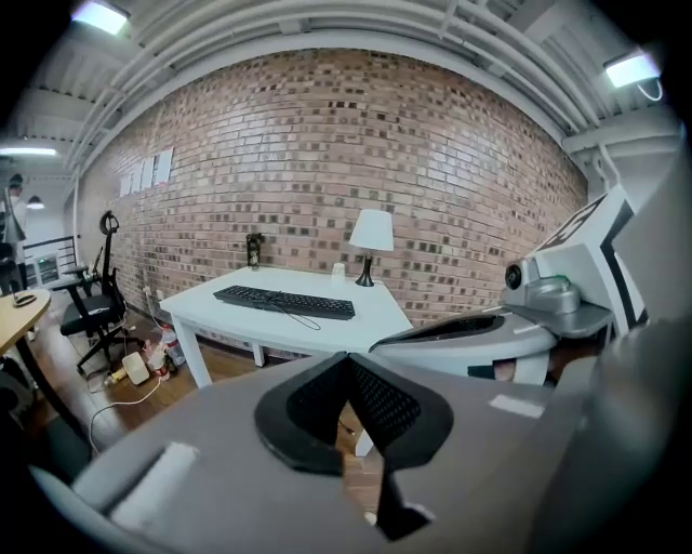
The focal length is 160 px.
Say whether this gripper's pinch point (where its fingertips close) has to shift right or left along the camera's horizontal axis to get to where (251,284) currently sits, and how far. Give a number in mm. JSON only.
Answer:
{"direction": "left", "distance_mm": 404}

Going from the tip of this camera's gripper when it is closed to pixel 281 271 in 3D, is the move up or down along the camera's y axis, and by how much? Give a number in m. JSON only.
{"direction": "up", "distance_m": 0.073}

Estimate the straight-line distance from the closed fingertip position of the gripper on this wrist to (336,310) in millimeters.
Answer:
358

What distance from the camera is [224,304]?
1.432ft

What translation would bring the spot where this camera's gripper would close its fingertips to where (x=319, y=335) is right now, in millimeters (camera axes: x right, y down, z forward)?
(-69, 94, 266)

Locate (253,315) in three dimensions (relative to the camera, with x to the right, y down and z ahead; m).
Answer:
(-0.255, 0.114, 0.415)

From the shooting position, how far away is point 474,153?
0.734 metres

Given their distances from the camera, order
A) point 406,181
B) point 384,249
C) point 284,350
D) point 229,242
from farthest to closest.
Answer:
point 229,242, point 406,181, point 384,249, point 284,350

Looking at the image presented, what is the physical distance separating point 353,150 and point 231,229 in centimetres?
85.4

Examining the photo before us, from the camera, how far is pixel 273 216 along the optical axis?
86.3 centimetres

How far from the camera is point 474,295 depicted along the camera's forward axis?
0.951 meters

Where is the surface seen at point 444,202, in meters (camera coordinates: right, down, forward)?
(0.584, -0.419, 0.823)

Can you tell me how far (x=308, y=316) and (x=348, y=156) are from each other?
0.841m

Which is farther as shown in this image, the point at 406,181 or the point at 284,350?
the point at 406,181

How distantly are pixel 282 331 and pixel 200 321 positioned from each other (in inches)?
9.84

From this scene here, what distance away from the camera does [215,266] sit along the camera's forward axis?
93.7cm

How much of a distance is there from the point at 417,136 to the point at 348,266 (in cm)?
87.7

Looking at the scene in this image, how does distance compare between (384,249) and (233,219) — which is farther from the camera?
(233,219)

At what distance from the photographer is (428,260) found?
902mm

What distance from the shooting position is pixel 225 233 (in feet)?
2.905

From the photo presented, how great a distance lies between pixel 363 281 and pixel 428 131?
0.981m

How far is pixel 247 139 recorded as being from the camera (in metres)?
0.744

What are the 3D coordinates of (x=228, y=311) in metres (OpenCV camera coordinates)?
(-0.337, 0.106, 0.410)

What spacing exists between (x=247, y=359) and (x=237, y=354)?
106mm

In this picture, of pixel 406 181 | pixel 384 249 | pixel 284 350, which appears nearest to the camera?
pixel 284 350

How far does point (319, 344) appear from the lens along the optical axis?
0.355 metres
